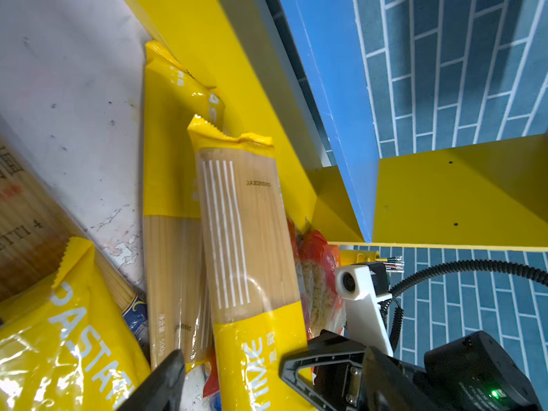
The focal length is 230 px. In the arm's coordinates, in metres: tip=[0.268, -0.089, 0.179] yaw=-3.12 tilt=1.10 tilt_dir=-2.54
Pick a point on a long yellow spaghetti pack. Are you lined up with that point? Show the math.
Long yellow spaghetti pack: pixel (244, 231)
Where the gripper would land if lowered straight down: (114, 309)
Gap right in the picture ≈ 0.064 m
Gap up in the picture ≈ 0.050 m
Picture right, in the arm's axes = (cos(yaw), sin(yaw)) = (cos(-3.12), sin(-3.12)) = (-1.000, -0.022)
Picture up, in the arm's axes = (-sin(yaw), cos(yaw)) = (0.022, -1.000)
Move = gap right · picture right + gap up · picture up = 0.064 · (-1.000, -0.022) + 0.050 · (0.022, -1.000) = (-0.063, -0.051) m
Goal = tip + move = (0.268, -0.089) + (-0.063, -0.051) = (0.205, -0.140) m
Length of the move = √((-0.063)² + (-0.051)²) = 0.081 m
Lined up (within 0.02 m)? 0.081 ≥ 0.02, so no
